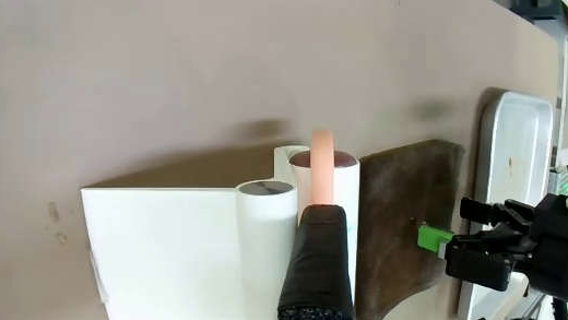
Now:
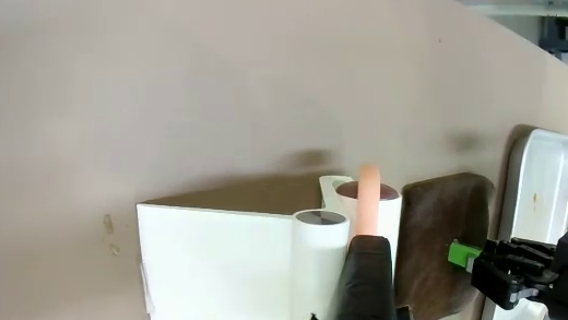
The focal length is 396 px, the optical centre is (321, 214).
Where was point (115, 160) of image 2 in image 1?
[55, 144]
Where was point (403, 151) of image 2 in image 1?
[365, 117]
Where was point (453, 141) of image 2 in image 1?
[419, 108]
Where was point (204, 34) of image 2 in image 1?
[142, 7]
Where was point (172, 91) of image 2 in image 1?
[110, 68]
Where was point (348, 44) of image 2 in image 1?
[299, 8]
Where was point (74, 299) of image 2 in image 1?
[27, 293]
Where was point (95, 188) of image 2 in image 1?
[37, 176]
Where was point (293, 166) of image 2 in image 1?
[245, 138]
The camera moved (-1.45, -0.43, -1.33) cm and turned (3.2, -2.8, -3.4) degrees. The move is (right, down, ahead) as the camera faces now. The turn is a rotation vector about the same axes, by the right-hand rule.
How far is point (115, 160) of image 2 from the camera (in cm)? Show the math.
In image 1: (55, 144)
Lens distortion: too large to triangulate
Depth ≈ 18.2 cm
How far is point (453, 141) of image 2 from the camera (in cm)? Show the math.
In image 1: (419, 108)
Lens distortion: too large to triangulate
Depth ≈ 37.5 cm
